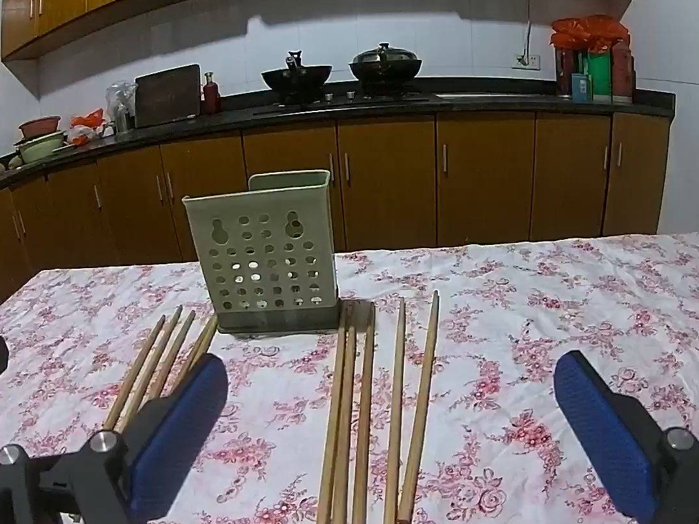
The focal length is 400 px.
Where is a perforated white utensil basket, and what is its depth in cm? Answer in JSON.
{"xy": [264, 242], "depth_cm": 34.3}
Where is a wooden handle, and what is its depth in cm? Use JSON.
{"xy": [407, 503], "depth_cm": 20.4}
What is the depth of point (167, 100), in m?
1.814
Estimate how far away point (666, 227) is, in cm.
165.4
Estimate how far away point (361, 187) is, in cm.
156.8
